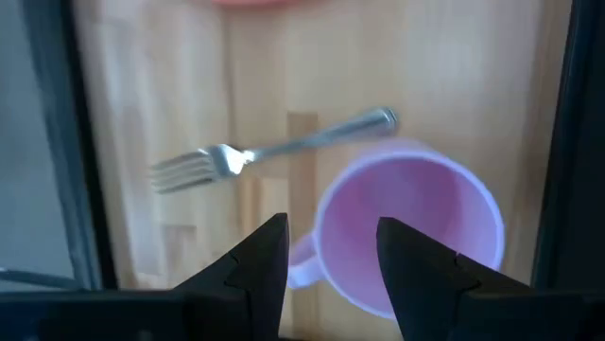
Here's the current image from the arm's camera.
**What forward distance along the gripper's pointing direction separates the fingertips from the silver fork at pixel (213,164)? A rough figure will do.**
16 centimetres

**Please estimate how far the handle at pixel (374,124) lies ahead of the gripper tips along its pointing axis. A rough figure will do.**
13 centimetres

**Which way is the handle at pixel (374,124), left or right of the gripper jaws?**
right

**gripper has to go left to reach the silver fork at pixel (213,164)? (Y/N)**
Y

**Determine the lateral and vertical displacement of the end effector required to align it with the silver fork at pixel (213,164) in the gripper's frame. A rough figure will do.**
left: 9 centimetres, down: 3 centimetres

